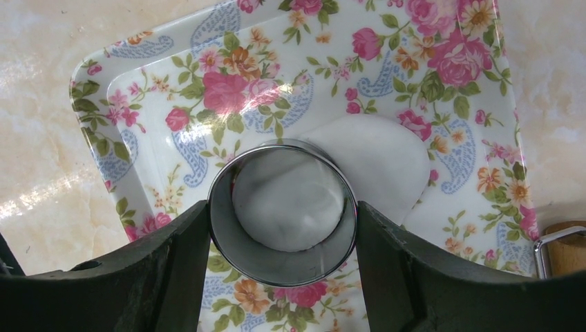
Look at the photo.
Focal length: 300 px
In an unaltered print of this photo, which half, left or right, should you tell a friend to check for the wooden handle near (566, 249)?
Right

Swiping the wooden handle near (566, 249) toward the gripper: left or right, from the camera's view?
Left

